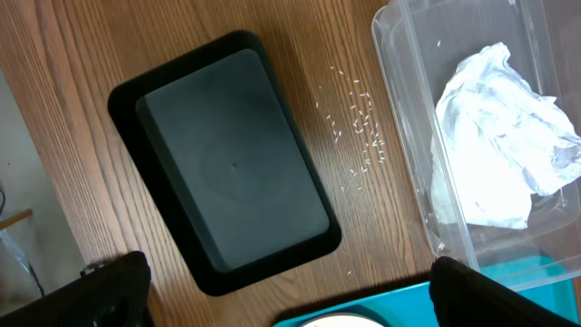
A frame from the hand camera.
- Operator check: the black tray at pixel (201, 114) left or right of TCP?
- left
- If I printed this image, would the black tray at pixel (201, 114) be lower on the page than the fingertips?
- no
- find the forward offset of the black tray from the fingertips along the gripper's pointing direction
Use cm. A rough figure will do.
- 28 centimetres
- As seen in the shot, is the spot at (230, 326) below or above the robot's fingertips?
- below
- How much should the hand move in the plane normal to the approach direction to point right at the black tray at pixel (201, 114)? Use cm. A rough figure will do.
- left: 11 centimetres and down: 3 centimetres
